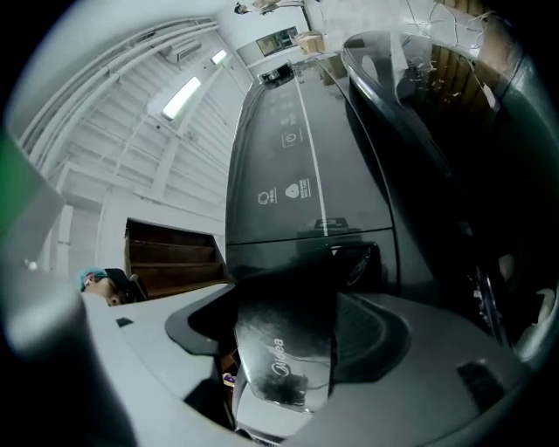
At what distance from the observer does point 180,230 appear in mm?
1411

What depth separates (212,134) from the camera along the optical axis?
87.81 inches

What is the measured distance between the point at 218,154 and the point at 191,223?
165.8 centimetres

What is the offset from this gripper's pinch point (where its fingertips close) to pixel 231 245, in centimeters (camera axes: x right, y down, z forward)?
(-3.5, -3.4, -0.2)

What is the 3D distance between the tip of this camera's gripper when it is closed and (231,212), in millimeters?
72

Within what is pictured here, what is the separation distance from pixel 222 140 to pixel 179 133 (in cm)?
129.9

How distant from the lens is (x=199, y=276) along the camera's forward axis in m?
1.385

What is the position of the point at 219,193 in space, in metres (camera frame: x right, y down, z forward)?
(-1.202, -0.560, 2.370)

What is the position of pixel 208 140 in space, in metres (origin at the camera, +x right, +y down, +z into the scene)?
(-1.428, -1.574, 2.122)

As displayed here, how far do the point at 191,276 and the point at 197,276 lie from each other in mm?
87

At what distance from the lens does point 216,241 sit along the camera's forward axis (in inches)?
76.55

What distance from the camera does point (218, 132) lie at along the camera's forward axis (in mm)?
2393

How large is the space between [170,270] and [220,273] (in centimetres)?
73.1

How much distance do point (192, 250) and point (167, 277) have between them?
0.519m

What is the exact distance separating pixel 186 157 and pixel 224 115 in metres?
1.780

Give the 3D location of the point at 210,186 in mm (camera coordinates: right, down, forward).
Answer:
(-1293, -647, 2154)

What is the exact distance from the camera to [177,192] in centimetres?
156.7

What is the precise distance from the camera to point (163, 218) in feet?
3.843

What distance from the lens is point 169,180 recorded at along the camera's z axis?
1.454 metres

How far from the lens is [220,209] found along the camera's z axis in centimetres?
235.5
